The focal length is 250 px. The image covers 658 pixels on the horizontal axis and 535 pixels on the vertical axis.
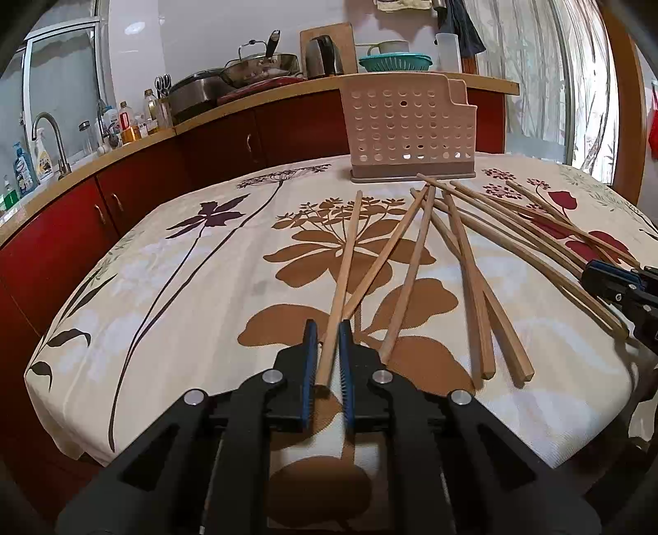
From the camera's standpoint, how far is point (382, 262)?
17.3cm

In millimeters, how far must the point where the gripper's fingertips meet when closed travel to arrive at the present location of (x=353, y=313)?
22

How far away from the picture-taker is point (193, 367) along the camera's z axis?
124 mm

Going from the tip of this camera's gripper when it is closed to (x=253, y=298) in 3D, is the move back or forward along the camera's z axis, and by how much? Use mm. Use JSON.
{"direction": "forward", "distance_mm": 36}

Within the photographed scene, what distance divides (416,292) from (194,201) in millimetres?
416

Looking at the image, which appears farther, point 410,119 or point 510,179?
point 510,179

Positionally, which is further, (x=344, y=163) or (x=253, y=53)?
(x=253, y=53)

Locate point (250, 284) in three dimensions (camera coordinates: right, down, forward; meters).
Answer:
(-0.057, 0.013, 0.180)

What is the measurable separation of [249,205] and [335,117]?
18.31 inches

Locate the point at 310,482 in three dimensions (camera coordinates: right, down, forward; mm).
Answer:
(-7, 84, 71)

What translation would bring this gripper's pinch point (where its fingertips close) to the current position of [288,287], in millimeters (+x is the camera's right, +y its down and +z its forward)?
(-26, -20, 40)

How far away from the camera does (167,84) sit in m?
0.828

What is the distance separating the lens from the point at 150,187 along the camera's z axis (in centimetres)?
67.0

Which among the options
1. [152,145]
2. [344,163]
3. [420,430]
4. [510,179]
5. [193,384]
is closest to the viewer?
[420,430]

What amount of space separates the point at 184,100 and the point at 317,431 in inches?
47.29

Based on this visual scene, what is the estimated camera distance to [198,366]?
125 millimetres

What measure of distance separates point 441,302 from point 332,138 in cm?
64.9

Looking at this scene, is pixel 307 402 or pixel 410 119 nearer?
pixel 307 402

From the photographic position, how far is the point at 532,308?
0.117 m

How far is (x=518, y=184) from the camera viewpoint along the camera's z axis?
27.7cm

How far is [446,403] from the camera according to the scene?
0.063m

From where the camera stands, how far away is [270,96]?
0.597 meters

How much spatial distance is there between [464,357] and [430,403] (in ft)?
0.173

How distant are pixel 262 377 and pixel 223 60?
1.580 metres

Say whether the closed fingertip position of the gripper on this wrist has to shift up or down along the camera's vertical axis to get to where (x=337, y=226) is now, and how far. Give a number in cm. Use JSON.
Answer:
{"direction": "up", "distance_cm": 7.1}

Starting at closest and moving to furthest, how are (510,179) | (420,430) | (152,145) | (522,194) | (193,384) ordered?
1. (420,430)
2. (193,384)
3. (522,194)
4. (510,179)
5. (152,145)

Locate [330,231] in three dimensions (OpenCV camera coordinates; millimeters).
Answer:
(2, -31, 226)
